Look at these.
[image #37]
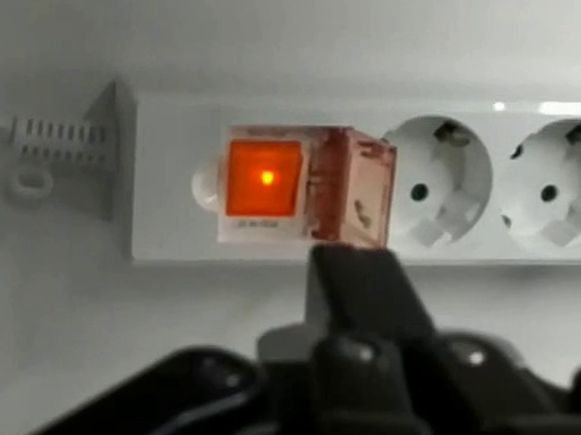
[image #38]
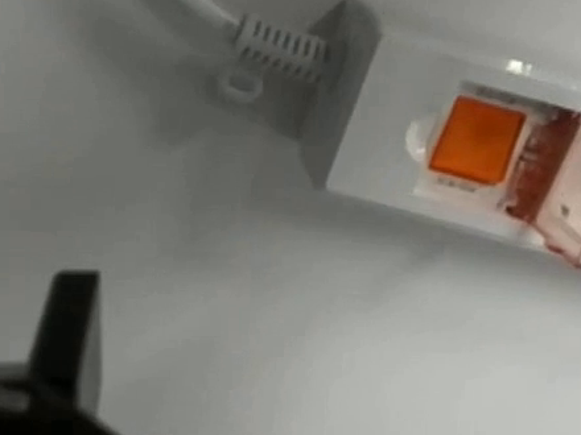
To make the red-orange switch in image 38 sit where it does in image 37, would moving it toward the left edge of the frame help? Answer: yes
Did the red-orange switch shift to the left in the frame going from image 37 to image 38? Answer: no
